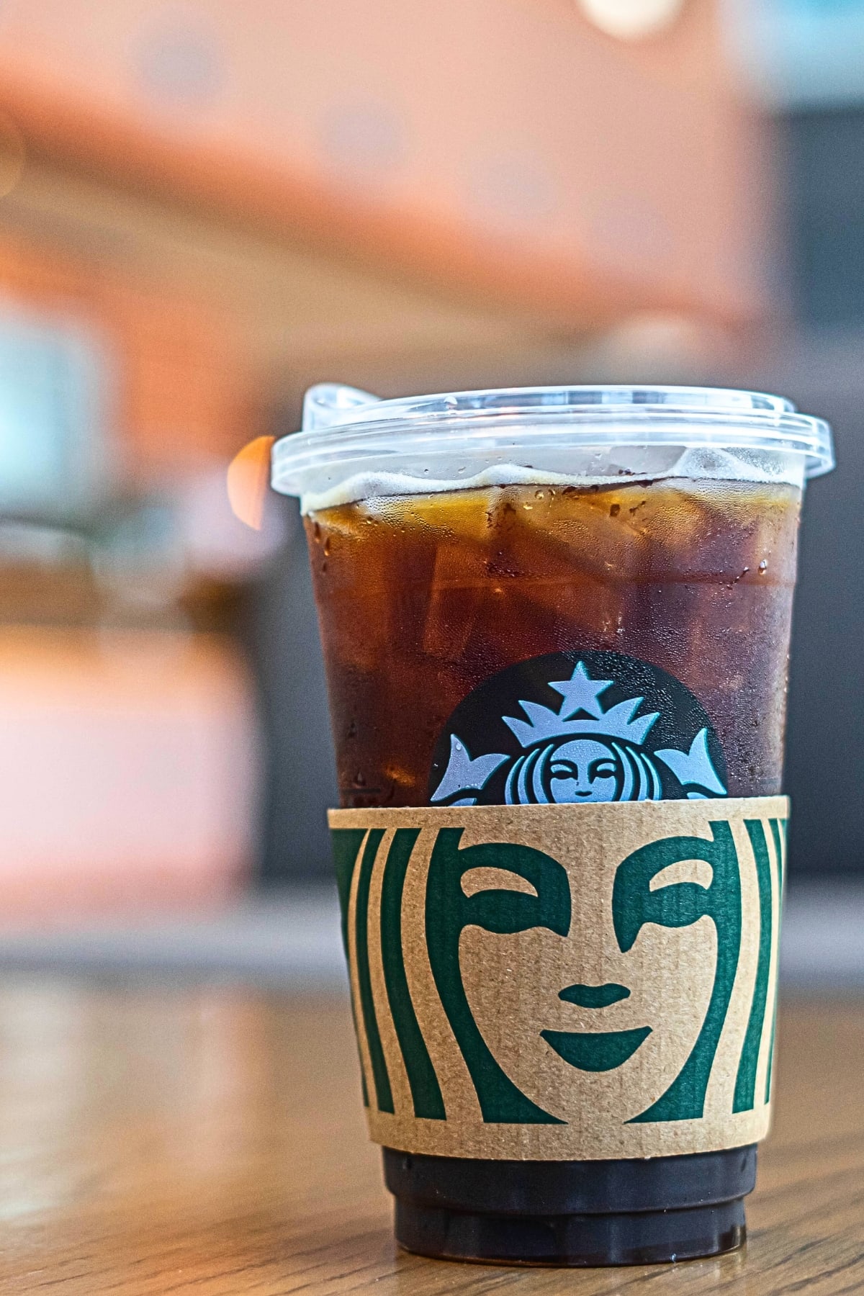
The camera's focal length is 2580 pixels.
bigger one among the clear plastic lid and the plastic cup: the plastic cup
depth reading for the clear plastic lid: 46.6 cm
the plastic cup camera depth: 45.1 cm
